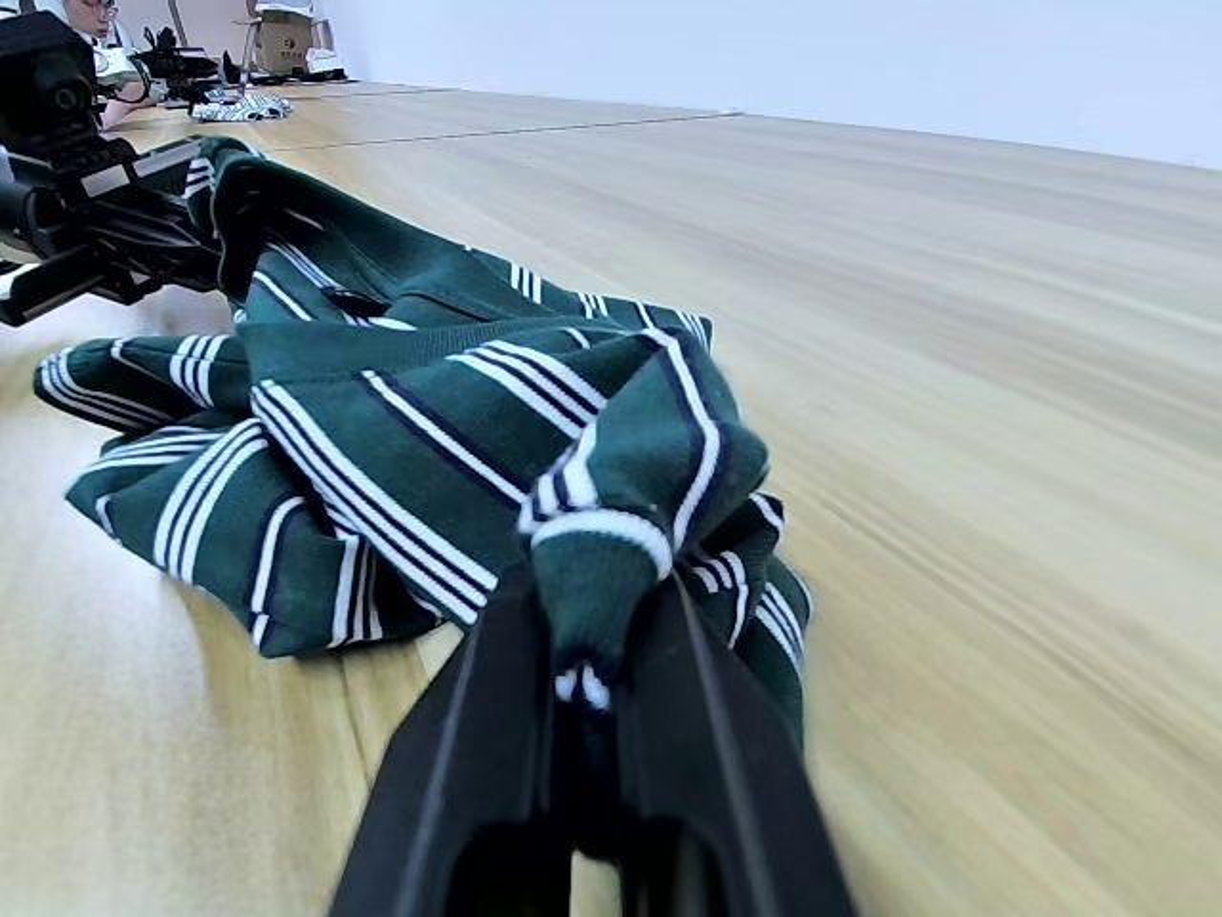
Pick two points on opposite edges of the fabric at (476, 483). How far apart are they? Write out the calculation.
Physical size ≈ 21.5 cm
Edge pixels: (96, 340), (811, 610)
Size in the image = √((811 - 96)² + (610 - 340)²) = 764 px
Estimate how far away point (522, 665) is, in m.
0.065
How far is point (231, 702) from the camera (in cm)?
13.3
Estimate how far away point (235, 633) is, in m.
0.148
